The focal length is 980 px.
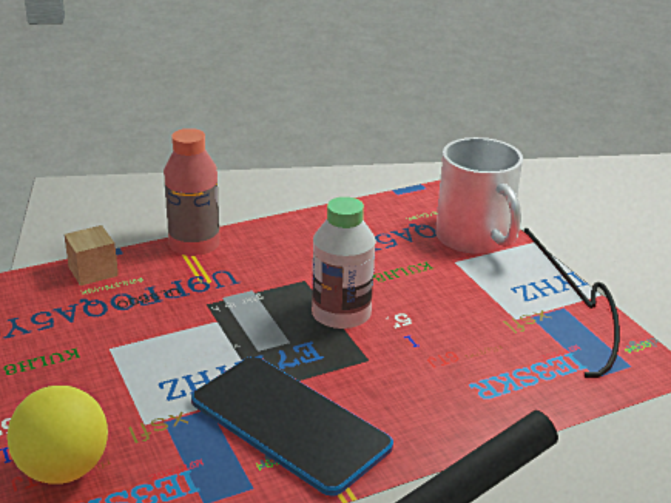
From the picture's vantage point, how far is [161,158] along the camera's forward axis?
2.474 meters

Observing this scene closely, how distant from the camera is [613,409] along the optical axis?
766 mm

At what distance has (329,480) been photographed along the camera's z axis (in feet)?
2.236

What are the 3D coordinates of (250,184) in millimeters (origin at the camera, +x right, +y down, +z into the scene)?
(-92, -73, 1065)

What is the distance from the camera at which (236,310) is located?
864mm

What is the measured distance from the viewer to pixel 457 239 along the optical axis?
37.57 inches

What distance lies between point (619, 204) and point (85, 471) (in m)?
0.640

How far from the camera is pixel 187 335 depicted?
0.832m

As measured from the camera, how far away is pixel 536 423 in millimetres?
536

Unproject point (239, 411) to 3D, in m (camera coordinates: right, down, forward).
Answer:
(-0.072, 0.120, 0.740)

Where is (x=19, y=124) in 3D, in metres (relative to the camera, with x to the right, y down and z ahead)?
(-0.843, -0.339, 2.620)

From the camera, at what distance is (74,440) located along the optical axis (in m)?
0.649

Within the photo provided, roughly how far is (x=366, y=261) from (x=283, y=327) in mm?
95

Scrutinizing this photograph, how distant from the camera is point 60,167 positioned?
95.12 inches
